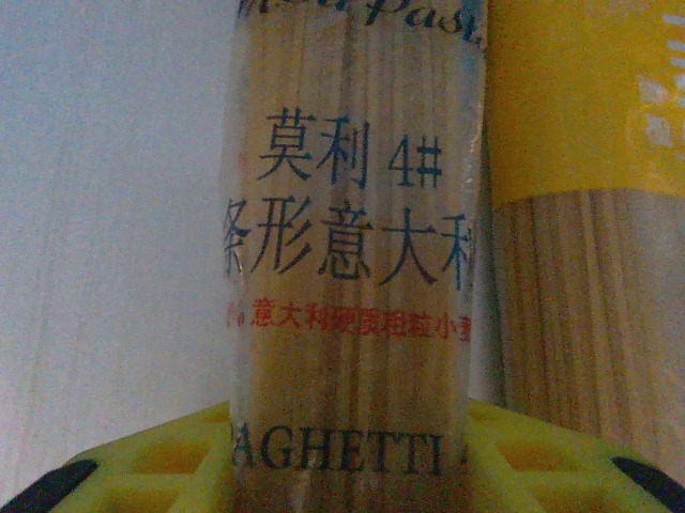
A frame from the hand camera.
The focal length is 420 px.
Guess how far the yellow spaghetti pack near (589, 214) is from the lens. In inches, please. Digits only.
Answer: 4.4
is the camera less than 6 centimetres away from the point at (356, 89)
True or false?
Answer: false
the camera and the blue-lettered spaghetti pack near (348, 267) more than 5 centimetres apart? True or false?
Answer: true
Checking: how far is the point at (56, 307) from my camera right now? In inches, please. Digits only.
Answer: 4.1
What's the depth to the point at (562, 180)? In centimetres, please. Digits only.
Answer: 11.5
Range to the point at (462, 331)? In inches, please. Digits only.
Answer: 2.8
